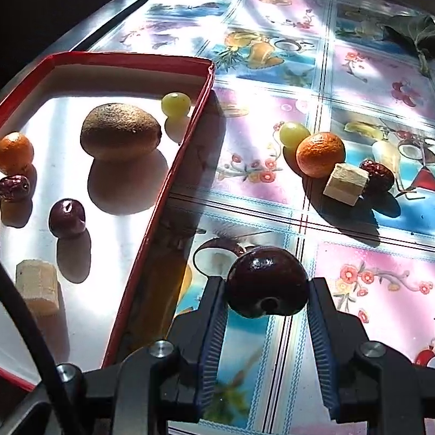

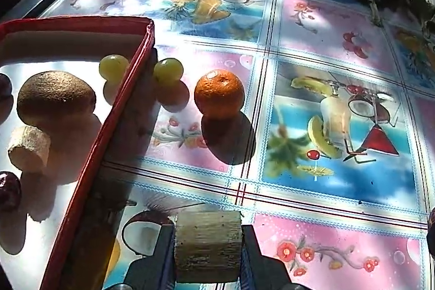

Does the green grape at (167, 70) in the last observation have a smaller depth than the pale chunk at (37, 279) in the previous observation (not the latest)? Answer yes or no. No.
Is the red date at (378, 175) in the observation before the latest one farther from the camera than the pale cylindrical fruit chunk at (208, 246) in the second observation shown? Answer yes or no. Yes.
